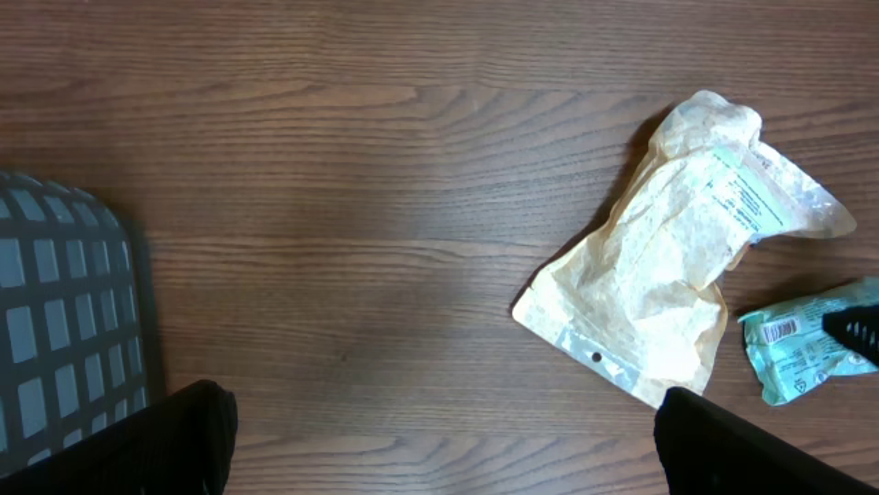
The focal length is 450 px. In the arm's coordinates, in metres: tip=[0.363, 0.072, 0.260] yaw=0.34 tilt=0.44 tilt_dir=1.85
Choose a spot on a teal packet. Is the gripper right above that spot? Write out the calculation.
Teal packet: at (798, 356)
Where the gripper would land: (430, 286)
Error right in the picture ≈ 0.287 m
Error up in the picture ≈ -0.050 m
Picture right, in the arm's axes = (cos(yaw), sin(yaw)) = (cos(0.34), sin(0.34)) = (0.943, 0.333)
Picture up, in the arm's axes = (-sin(yaw), cos(yaw)) = (-0.333, 0.943)
Move = error right * picture right + error up * picture up = 0.287 * (0.943, 0.333) + (-0.050) * (-0.333, 0.943) = (0.287, 0.048) m
Target = tip + move = (0.363, 0.072) + (0.287, 0.048) = (0.650, 0.120) m
Length of the move = sqrt(0.287^2 + 0.048^2) = 0.291 m
Lined up (within 0.02 m)? 0.291 >= 0.02, so no
